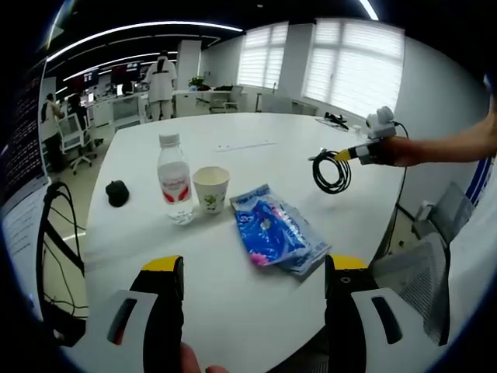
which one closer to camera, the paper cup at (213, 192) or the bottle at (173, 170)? The bottle.
